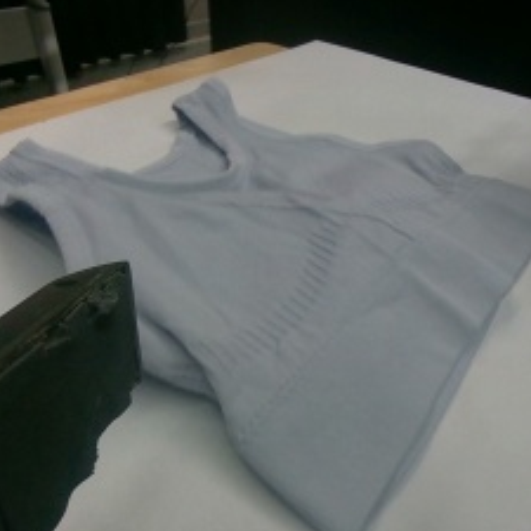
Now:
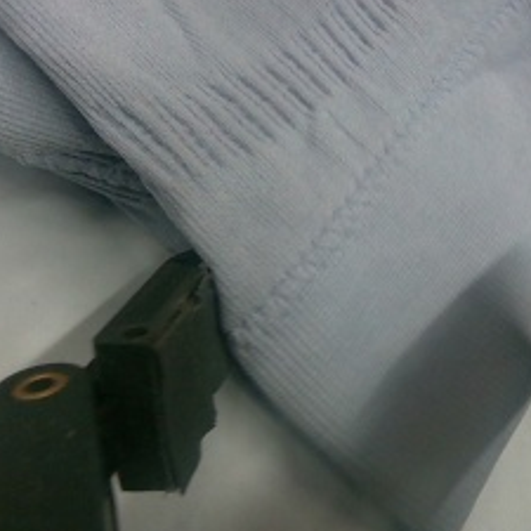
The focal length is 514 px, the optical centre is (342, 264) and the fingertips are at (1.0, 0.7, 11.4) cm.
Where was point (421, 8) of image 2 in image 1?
[333, 289]
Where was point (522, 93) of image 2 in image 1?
[402, 315]
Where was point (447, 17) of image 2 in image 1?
[348, 288]
